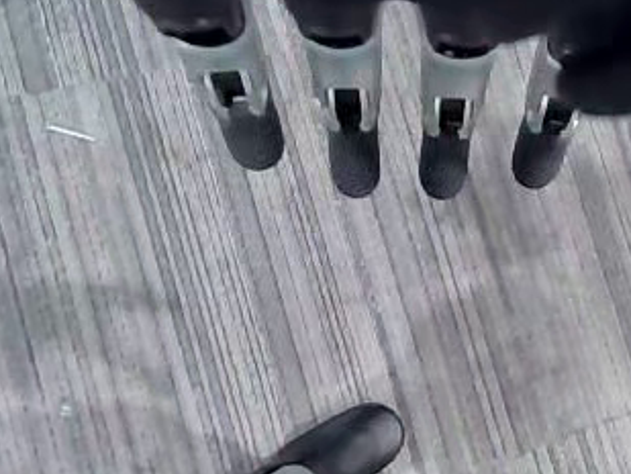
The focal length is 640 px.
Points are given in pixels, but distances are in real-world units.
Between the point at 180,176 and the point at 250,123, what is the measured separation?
0.500 metres

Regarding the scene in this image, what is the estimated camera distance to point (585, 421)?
1.961 ft

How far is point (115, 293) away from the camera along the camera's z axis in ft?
2.085

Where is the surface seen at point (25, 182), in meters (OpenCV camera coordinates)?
(-0.261, -0.046, 0.659)

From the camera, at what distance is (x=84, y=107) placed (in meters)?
0.673

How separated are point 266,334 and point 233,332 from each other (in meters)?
0.030

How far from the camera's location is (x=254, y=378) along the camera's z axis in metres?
0.615

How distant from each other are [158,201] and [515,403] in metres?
0.400

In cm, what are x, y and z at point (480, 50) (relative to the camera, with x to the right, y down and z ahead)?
(3.6, -4.0, 13.9)

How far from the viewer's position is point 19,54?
68.5cm

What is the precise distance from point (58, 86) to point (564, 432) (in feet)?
1.948

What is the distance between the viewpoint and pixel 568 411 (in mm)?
601

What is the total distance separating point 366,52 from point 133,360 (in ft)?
1.715

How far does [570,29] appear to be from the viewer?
0.235 ft

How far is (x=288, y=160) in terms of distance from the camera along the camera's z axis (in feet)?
2.158

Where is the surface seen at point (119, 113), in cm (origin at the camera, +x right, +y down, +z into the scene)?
(-18.1, -11.4, 67.0)

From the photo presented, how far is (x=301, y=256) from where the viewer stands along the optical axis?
0.638 meters
